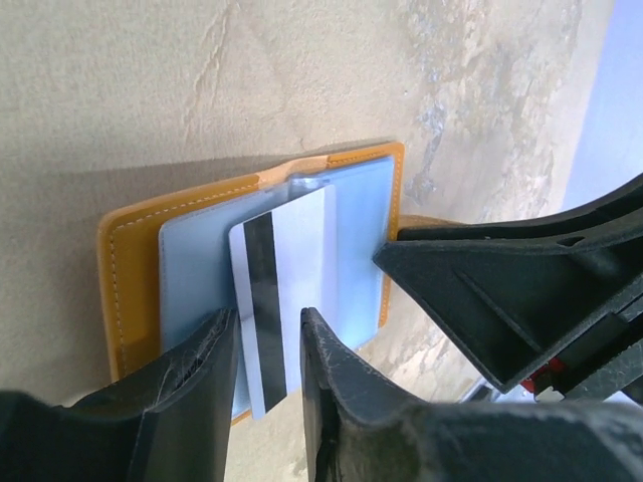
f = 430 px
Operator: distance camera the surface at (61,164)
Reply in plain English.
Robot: Somewhere near 4.1 inches.
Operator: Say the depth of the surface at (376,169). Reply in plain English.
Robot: Roughly 7.7 inches from the viewpoint.
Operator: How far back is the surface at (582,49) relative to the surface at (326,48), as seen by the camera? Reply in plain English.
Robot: It's 10.0 inches deeper.
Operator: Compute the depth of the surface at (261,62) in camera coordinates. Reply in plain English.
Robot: It's roughly 5.6 inches from the lens.
